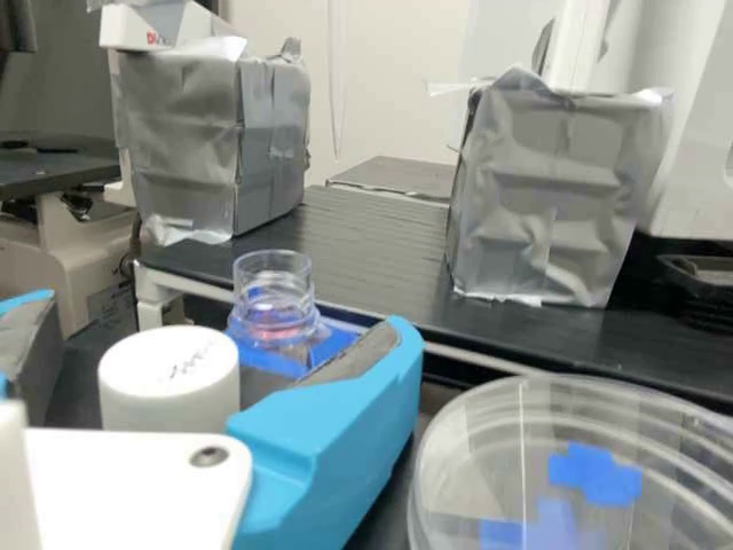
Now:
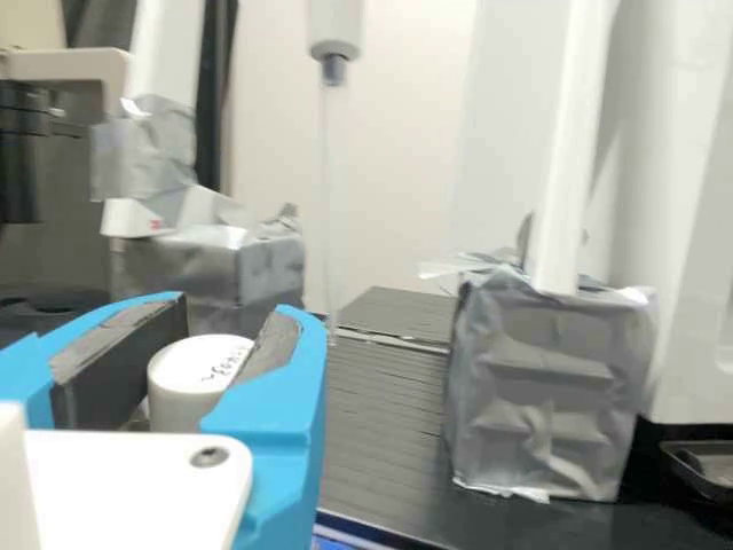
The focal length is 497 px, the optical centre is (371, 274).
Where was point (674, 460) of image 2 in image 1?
[669, 267]
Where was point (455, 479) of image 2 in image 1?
[454, 288]
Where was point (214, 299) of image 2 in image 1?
[216, 118]
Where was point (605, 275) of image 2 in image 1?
[621, 90]
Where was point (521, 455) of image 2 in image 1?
[519, 264]
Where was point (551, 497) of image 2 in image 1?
[544, 303]
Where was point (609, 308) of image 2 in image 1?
[623, 109]
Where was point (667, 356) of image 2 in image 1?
[674, 167]
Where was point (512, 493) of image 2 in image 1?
[507, 298]
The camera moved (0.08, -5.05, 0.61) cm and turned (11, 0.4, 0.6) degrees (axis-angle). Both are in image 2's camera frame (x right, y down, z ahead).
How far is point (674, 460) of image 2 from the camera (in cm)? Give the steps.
In image 1: (669, 267)
Lens distortion: small
With the camera's turn undone = (669, 267) rotated by (-11, -0.4, -0.6) degrees = (669, 360)
Shift in y = 360 - 460 = -100 px
Pixels from centre = 360 - 274 = 86 px
Depth = (focal length * move down - pixels from centre * move ahead) / shift = (497 * (-5.05) - 86 * 0.61) / (-100) = (-2509.85 - 52.46) / (-100) = -2562.31 / (-100) = 25.6 cm
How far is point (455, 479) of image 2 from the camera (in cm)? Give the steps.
In image 1: (454, 288)
Lens distortion: small
With the camera's turn undone = (454, 288) rotated by (-11, -0.4, -0.6) degrees = (453, 384)
Shift in y = 384 - 479 = -95 px
Pixels from centre = 384 - 274 = 110 px
Depth = (focal length * move down - pixels from centre * move ahead) / shift = (497 * (-5.05) - 110 * 0.61) / (-95) = (-2509.85 - 67.1) / (-95) = -2576.95 / (-95) = 27.1 cm
